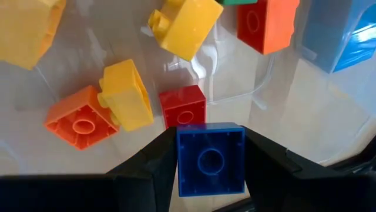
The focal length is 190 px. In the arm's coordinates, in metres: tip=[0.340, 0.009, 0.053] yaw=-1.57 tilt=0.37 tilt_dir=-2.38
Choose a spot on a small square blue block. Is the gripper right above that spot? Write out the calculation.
Small square blue block: at (211, 159)
Spot straight below the gripper: (205, 138)
Error right in the image ~ -0.003 m
Error up in the image ~ 0.004 m
Image right, in the arm's axes = (cos(yaw), sin(yaw)) = (cos(-1.57), sin(-1.57)) = (0.001, -1.000)
Image up, in the arm's axes = (-sin(yaw), cos(yaw)) = (1.000, 0.001)
Move = error right * image right + error up * image up = -0.003 * (0.001, -1.000) + 0.004 * (1.000, 0.001) = (0.004, 0.003) m
New position = tip + move = (0.340, 0.009) + (0.004, 0.003) = (0.344, 0.012) m
Distance to move = sqrt(0.004**2 + 0.003**2) = 0.005 m
Lined up (within 0.02 m)? 0.005 < 0.02, so yes
